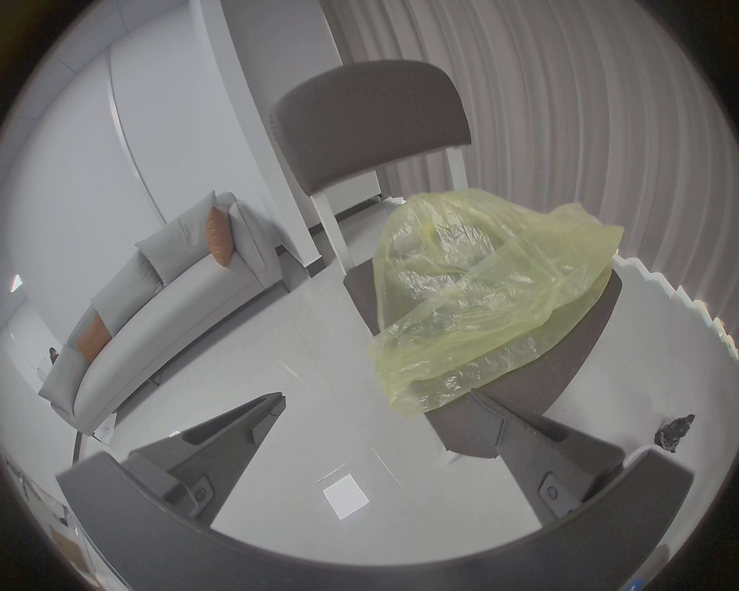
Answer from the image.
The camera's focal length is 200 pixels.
What is the depth value of the spot at pixel (326, 280)?

Around 1234 millimetres.

What is the distance between the camera and the spot at pixel (479, 208)?

Around 242 millimetres.

Is it the case that the spot at pixel (418, 162) is closer to the camera than the spot at pixel (283, 374)? True or false?

False.

How far away does the spot at pixel (202, 256) sit from the point where this was shot?

Around 1160 millimetres.

How far does the camera sit from the spot at pixel (518, 160)?

Around 888 millimetres.

how far away is the spot at pixel (201, 386) from the camera in this shot

Around 836 millimetres.

Give an estimate of the distance between the spot at pixel (202, 256) and the spot at pixel (326, 280).

Around 962 millimetres.

